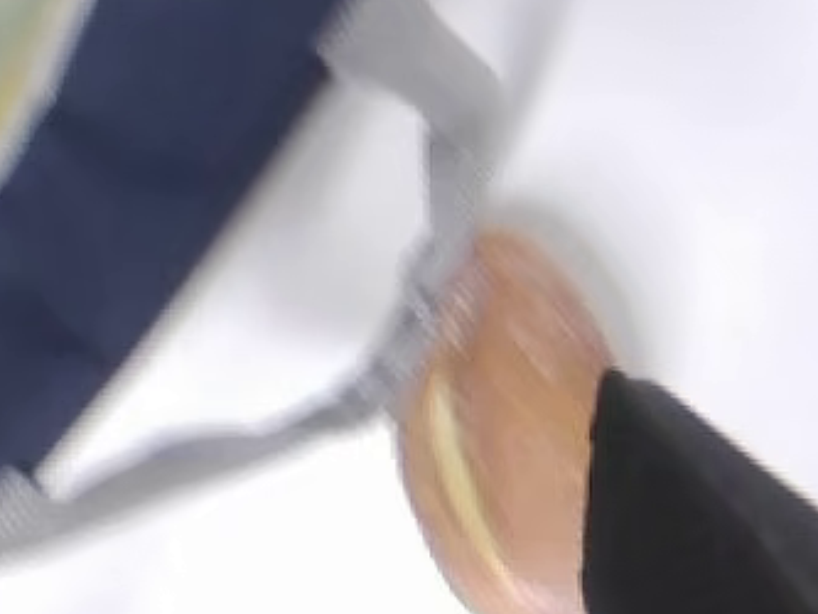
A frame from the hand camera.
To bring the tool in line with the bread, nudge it right.
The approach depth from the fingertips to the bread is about 15.8 cm.
